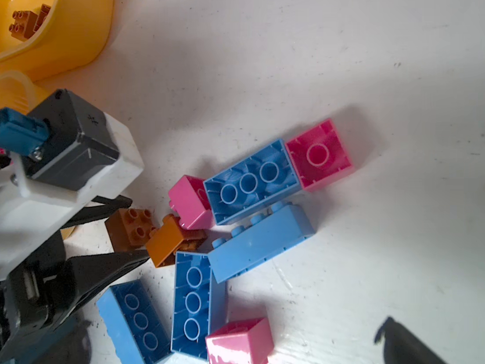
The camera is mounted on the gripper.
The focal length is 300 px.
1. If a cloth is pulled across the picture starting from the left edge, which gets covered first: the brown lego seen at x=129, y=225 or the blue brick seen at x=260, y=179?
the brown lego
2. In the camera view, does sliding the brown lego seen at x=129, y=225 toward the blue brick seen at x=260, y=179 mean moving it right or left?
right
